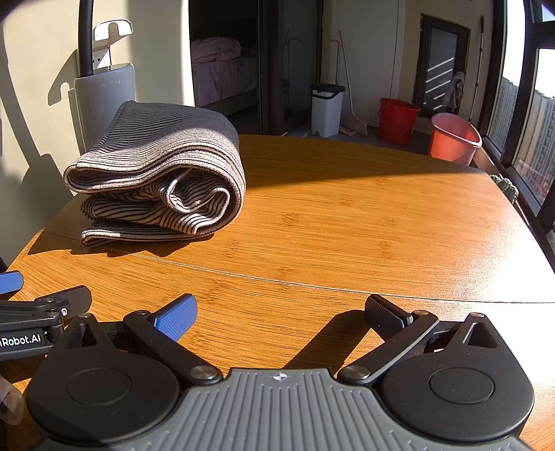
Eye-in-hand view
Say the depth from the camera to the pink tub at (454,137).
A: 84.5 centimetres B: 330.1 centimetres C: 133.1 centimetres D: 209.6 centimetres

C: 133.1 centimetres

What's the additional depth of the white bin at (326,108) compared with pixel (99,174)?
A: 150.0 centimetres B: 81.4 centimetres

A: 150.0 centimetres

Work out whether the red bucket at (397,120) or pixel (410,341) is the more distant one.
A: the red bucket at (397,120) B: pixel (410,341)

A: the red bucket at (397,120)

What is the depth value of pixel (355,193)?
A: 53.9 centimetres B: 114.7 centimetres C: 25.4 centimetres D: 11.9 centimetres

C: 25.4 centimetres

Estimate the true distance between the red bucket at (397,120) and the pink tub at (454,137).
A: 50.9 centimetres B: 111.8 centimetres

A: 50.9 centimetres

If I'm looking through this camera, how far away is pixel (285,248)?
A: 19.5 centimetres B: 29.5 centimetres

A: 19.5 centimetres

